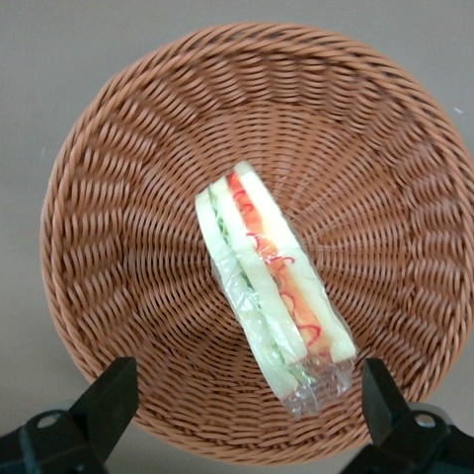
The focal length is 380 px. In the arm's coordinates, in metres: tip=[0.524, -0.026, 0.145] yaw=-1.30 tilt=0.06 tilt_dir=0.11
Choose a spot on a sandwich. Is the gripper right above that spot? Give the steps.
Sandwich: at (270, 286)
Where the gripper would land: (256, 340)
Gap right in the picture ≈ 0.007 m
Gap up in the picture ≈ 0.025 m
Picture right, in the arm's axes = (cos(yaw), sin(yaw)) = (cos(-1.30), sin(-1.30)) = (0.267, -0.964)
Picture up, in the arm's axes = (-sin(yaw), cos(yaw)) = (0.964, 0.267)
Move = gap right × picture right + gap up × picture up = 0.007 × (0.267, -0.964) + 0.025 × (0.964, 0.267) = (0.026, 0.000) m
New position = tip + move = (0.524, -0.026) + (0.026, 0.000) = (0.550, -0.026) m
Length of the move = √(0.026² + 0.000²) = 0.026 m
Lined up (within 0.02 m)? 0.026 ≥ 0.02, so no
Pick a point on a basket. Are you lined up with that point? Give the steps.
Basket: at (149, 147)
Where the gripper would land: (256, 340)
Gap right in the picture ≈ -0.080 m
Gap up in the picture ≈ 0.109 m
Picture right, in the arm's axes = (cos(yaw), sin(yaw)) = (cos(-1.30), sin(-1.30)) = (0.267, -0.964)
Picture up, in the arm's axes = (-sin(yaw), cos(yaw)) = (0.964, 0.267)
Move = gap right × picture right + gap up × picture up = -0.080 × (0.267, -0.964) + 0.109 × (0.964, 0.267) = (0.084, 0.106) m
New position = tip + move = (0.524, -0.026) + (0.084, 0.106) = (0.608, 0.080) m
Length of the move = √(0.084² + 0.106²) = 0.135 m
Lined up (within 0.02 m)? 0.135 ≥ 0.02, so no
